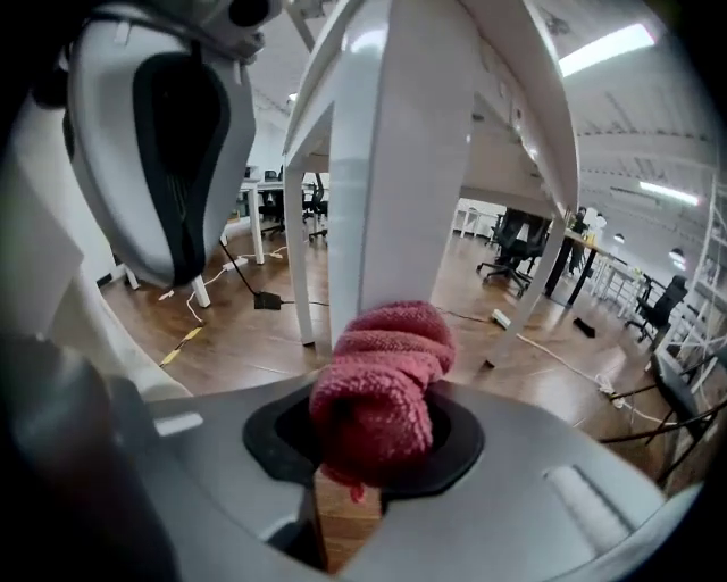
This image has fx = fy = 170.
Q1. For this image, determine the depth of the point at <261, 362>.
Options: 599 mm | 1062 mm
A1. 599 mm

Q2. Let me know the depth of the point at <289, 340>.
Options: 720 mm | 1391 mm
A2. 720 mm

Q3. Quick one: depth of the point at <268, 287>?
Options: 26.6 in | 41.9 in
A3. 41.9 in

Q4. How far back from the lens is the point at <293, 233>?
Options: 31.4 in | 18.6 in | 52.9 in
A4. 18.6 in

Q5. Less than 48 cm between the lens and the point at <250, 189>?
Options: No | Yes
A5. No

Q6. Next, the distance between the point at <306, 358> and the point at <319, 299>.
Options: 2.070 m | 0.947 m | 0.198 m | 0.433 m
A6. 0.433 m

